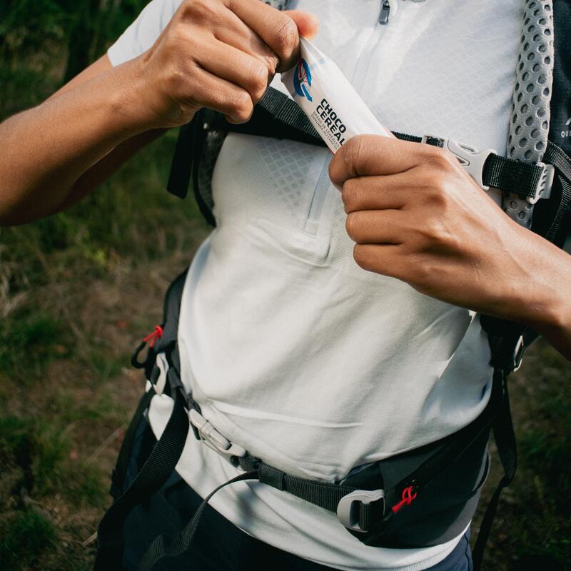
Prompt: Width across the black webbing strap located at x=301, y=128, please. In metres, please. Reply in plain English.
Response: Width-wise, the black webbing strap located at x=301, y=128 comes in at 0.024 m.

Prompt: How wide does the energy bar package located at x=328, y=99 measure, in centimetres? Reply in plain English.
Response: The energy bar package located at x=328, y=99 has a width of 3.2 cm.

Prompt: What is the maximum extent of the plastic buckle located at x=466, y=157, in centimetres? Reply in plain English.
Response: End to end, the plastic buckle located at x=466, y=157 spans about 5.1 cm.

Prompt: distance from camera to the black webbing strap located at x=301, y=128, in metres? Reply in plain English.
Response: The range from the camera to the black webbing strap located at x=301, y=128 is 0.515 m.

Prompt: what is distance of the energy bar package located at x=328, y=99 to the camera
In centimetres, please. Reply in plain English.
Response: Looking through the camera, the energy bar package located at x=328, y=99 is about 47.3 cm away.

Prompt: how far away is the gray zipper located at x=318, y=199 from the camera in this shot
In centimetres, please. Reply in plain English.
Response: The gray zipper located at x=318, y=199 sits 51.7 cm from the camera.

